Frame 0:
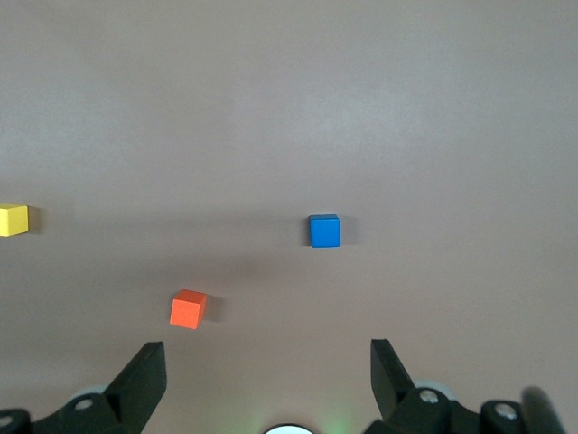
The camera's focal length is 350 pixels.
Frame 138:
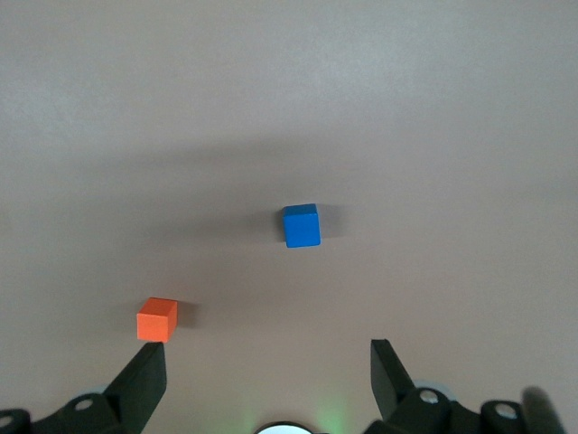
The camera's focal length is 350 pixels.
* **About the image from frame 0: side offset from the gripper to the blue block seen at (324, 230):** right 2.8 in
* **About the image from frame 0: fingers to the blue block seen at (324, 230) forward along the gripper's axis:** 16.9 in
